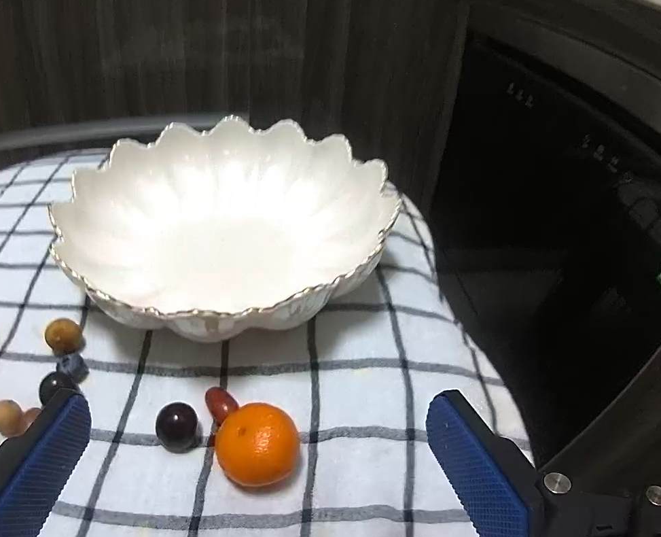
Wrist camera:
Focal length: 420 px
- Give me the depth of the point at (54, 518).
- 16.2 cm
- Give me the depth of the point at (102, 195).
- 34.2 cm
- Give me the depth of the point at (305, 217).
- 39.7 cm
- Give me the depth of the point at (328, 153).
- 40.4 cm
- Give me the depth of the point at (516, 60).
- 54.2 cm
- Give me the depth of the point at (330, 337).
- 29.5 cm
